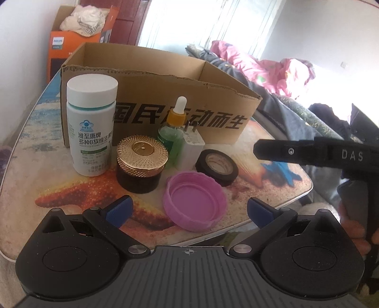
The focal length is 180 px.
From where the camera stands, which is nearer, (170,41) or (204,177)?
(204,177)

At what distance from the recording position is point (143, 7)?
1357 mm

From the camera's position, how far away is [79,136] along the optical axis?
0.475 ft

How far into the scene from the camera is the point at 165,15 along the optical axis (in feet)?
4.950

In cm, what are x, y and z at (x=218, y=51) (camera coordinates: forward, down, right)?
(101.4, -68.5, 18.7)

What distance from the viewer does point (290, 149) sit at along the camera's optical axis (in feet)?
0.454

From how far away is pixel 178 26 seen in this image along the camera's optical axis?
164.9 cm

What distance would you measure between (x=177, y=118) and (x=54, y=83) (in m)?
0.368

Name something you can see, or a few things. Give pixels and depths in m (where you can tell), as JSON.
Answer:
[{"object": "green dropper bottle", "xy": [174, 132], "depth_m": 0.206}, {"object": "pink lid", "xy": [195, 202], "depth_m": 0.206}, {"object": "open cardboard box", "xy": [189, 118]}, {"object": "white charger plug", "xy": [192, 148], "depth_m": 0.221}, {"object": "gold-lidded dark jar", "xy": [140, 165], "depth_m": 0.167}, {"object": "black tape roll", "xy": [216, 167], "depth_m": 0.261}]

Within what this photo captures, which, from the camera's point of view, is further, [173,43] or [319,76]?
[173,43]

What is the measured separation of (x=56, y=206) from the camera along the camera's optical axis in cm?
14.0

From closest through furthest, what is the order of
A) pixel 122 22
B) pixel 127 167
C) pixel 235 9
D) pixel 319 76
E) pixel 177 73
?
pixel 127 167
pixel 177 73
pixel 319 76
pixel 122 22
pixel 235 9

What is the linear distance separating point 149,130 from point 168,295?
0.729 feet

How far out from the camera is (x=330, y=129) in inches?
17.61

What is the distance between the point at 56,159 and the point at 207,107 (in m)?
0.221

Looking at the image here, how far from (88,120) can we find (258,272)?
0.161m

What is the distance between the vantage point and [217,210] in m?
0.202

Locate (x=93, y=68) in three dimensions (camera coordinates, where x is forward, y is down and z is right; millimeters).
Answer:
(148, -92, -101)
